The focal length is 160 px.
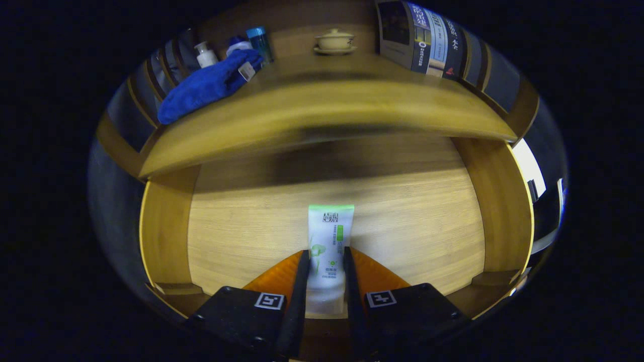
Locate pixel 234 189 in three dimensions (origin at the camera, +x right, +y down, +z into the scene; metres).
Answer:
(-0.151, 0.003, 0.240)

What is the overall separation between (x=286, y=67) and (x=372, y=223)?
1.032 feet

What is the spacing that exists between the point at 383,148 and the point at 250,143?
0.20 meters

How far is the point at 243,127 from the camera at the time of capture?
0.392 feet

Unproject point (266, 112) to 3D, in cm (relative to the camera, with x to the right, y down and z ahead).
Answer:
(-5.3, -7.7, 12.5)

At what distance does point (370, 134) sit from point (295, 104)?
0.07 m

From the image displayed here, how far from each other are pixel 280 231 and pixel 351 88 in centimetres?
21.0

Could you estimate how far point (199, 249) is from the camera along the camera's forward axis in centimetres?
19.7

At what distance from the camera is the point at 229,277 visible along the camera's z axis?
0.575ft

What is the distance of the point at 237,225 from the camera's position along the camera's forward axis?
212 mm

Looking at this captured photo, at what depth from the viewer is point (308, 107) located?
0.12 m

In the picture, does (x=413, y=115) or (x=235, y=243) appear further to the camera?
(x=235, y=243)

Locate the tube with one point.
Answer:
(329, 242)

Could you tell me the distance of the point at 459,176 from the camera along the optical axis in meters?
0.21

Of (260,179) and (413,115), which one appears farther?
(260,179)

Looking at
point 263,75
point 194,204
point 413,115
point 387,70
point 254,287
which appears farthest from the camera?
point 194,204

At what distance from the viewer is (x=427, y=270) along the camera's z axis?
157 millimetres

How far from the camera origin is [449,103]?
118mm
